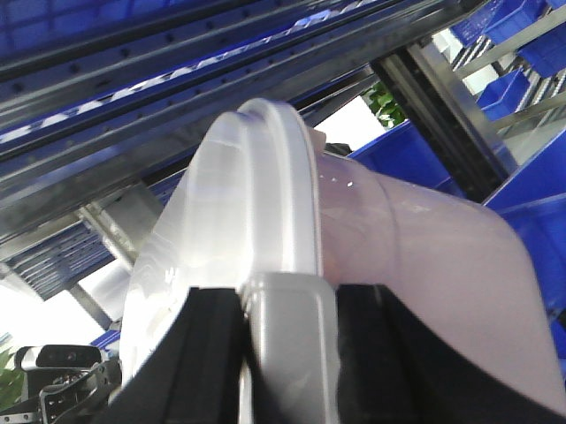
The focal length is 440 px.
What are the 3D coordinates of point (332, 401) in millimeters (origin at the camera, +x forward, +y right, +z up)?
(89, 10, -42)

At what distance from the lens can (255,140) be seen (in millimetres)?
146

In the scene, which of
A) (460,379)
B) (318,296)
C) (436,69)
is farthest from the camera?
(436,69)

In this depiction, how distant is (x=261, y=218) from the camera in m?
0.130

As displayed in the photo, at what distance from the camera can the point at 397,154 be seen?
104.2cm

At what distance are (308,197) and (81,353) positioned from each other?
1.392 feet

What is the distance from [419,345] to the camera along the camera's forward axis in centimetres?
8.4

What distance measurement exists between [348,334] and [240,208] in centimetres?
6.4

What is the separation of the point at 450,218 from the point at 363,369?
0.373 ft

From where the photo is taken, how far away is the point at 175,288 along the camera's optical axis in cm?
18.3

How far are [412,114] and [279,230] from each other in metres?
0.946

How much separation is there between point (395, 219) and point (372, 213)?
0.41 inches

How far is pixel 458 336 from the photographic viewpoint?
0.154 meters

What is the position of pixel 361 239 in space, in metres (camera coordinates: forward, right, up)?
(0.151, 0.027, -0.015)

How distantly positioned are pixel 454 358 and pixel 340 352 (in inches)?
0.90

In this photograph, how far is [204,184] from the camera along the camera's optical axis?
0.173 meters

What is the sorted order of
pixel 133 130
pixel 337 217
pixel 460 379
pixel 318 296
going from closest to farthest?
pixel 460 379 → pixel 318 296 → pixel 337 217 → pixel 133 130

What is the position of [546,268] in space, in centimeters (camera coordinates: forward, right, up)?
(67.6, 40.4, -11.1)

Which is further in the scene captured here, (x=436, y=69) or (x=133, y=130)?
(x=436, y=69)

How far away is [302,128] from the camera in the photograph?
14.5 cm

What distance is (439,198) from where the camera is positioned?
0.625 ft

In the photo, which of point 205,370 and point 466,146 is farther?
point 466,146
